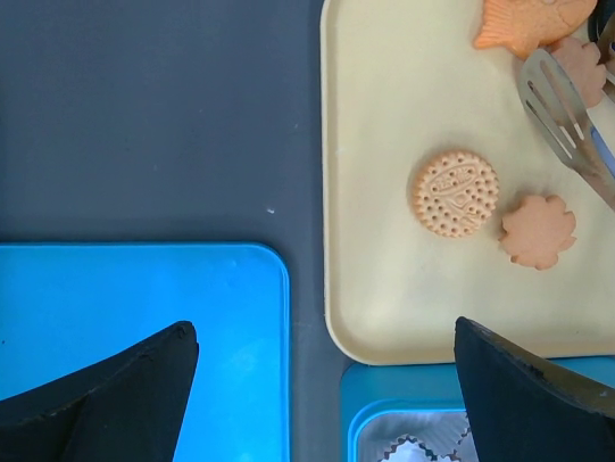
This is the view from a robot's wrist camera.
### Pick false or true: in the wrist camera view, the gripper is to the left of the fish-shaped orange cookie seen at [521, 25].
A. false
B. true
B

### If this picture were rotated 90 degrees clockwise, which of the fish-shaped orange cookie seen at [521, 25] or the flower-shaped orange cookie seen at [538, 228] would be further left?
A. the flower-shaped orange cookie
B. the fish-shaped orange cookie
A

